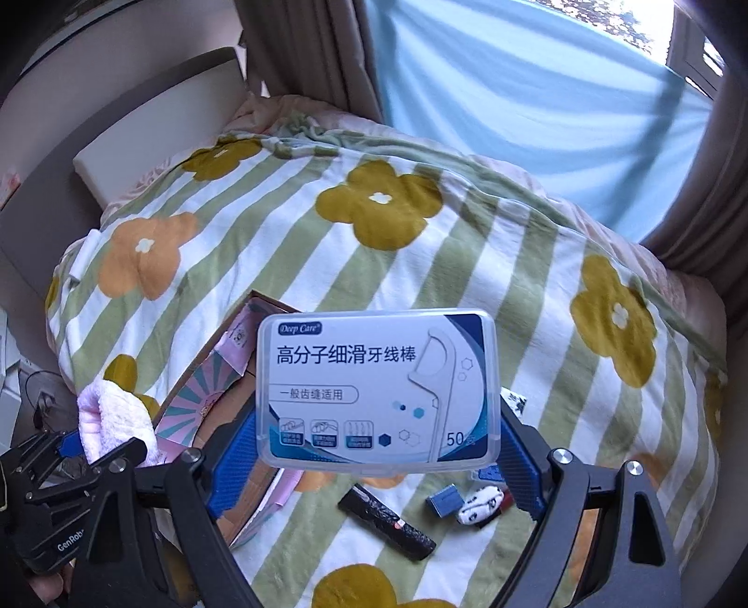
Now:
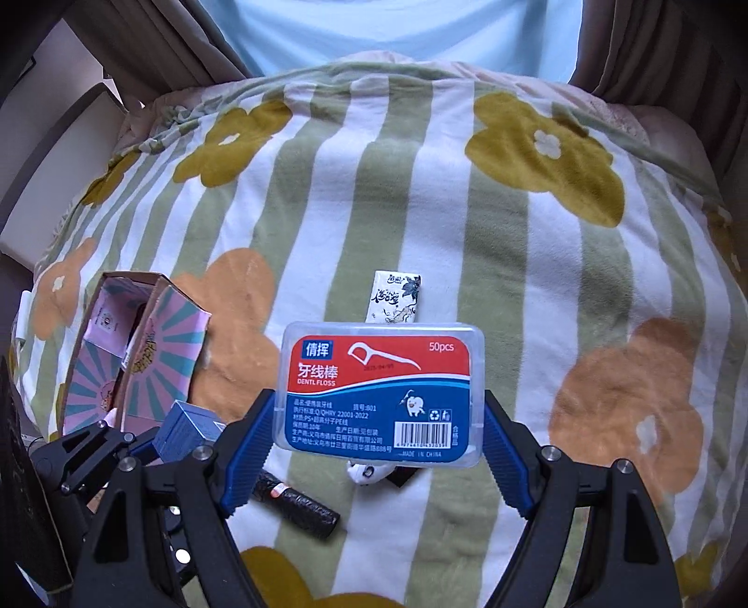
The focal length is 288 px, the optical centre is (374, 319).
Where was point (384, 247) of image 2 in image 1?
[505, 368]
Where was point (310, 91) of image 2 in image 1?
[464, 189]
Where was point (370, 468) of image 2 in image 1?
[474, 514]
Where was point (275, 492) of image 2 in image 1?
[398, 525]
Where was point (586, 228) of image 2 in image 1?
[623, 388]
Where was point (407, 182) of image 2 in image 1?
[534, 326]
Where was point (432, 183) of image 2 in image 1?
[549, 333]
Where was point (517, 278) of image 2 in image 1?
[576, 413]
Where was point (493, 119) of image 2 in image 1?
[592, 283]
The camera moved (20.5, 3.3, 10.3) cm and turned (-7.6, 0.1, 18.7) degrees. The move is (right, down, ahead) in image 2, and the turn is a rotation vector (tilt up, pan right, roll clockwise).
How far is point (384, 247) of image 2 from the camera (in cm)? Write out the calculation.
Match in image 1: (505, 368)
Lens distortion: too large to triangulate
Depth by eye ≈ 32.2 cm
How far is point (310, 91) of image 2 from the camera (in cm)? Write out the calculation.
Match in image 1: (464, 189)
Lens distortion: too large to triangulate
Depth by eye ≈ 41.0 cm
